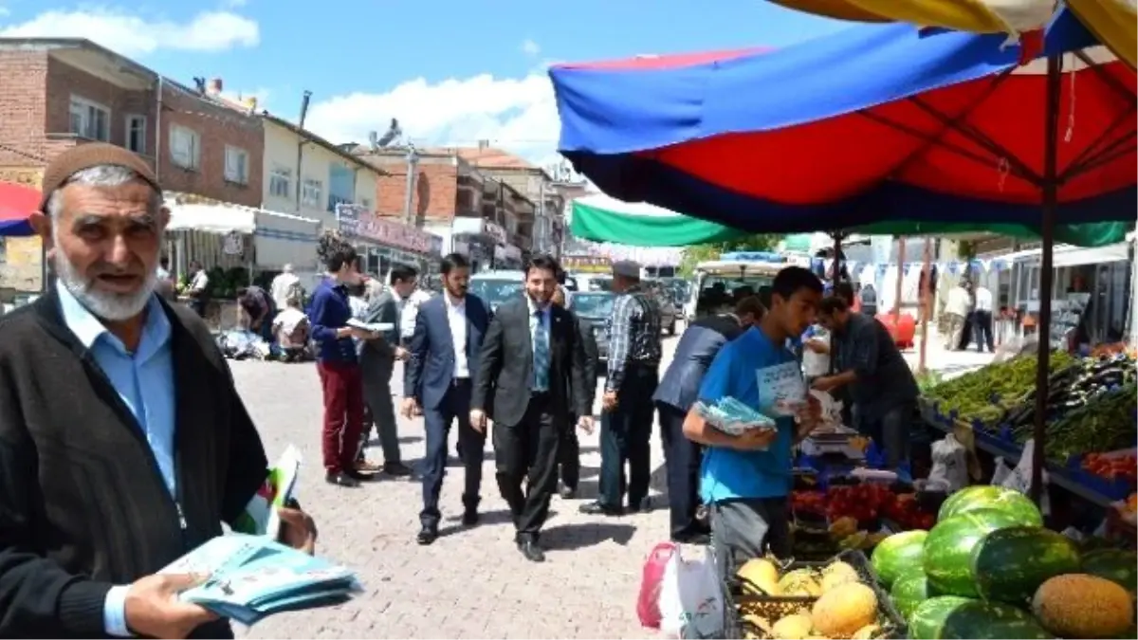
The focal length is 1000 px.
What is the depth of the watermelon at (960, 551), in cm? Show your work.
Edge pixels: (991, 509), (942, 594)
Real size ≈ 30.5 cm
Apparent size = √((991 − 942)² + (594 − 509)²) = 98 px
Depth = focal length × real size ÷ apparent size = 1000 × 30.5 ÷ 98 = 311.2 cm
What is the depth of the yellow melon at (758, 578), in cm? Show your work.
Edge pixels: (736, 574), (779, 574)
Real size ≈ 16.1 cm
Apparent size = 779 − 736 = 43 px
Depth = focal length × real size ÷ apparent size = 1000 × 16.1 ÷ 43 = 374.4 cm
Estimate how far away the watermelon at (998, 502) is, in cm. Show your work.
Edge pixels: (939, 508), (1041, 514)
Real size ≈ 34.8 cm
Apparent size = √((1041 − 939)² + (514 − 508)²) = 102 px
Depth = focal length × real size ÷ apparent size = 1000 × 34.8 ÷ 102 = 341.2 cm
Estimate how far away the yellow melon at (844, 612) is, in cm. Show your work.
Edge pixels: (811, 609), (877, 609)
Real size ≈ 20.9 cm
Apparent size = 877 − 811 = 66 px
Depth = focal length × real size ÷ apparent size = 1000 × 20.9 ÷ 66 = 316.7 cm
